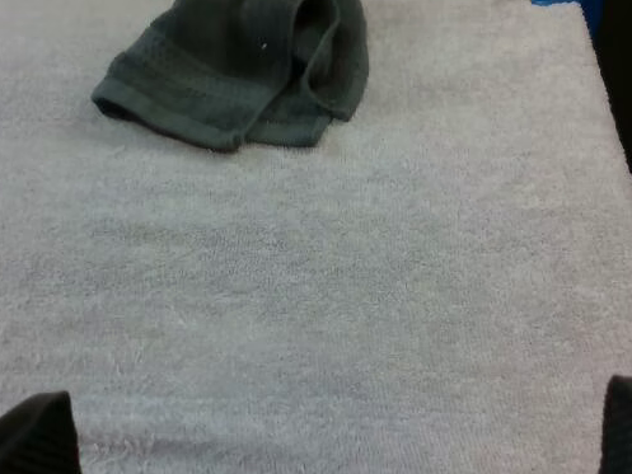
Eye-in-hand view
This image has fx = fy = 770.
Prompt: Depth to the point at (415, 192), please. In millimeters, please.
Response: 471 mm

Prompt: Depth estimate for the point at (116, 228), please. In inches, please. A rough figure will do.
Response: 18 in

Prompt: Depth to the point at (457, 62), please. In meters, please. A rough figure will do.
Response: 0.57 m

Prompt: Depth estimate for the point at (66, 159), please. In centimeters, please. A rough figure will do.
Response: 51 cm

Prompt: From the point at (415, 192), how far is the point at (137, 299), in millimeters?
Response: 176 mm

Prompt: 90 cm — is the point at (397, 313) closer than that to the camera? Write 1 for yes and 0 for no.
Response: 1

